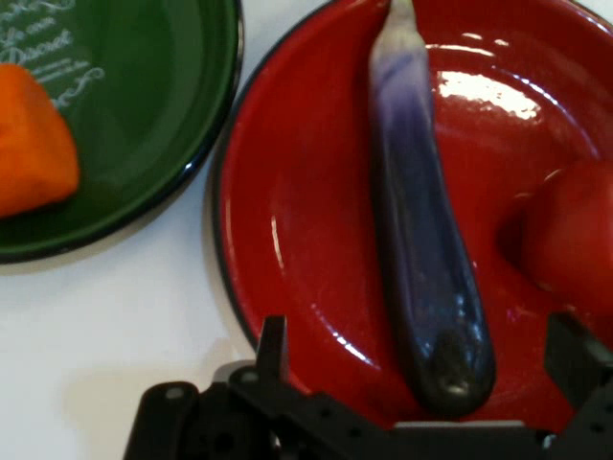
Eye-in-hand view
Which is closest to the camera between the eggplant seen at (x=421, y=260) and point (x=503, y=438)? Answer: Point (x=503, y=438)
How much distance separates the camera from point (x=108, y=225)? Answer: 260 mm
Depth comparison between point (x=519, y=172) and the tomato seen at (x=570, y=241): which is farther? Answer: Point (x=519, y=172)
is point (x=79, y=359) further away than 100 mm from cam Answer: Yes
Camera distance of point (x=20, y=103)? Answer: 249 mm
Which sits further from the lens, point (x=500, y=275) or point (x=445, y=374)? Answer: Point (x=500, y=275)
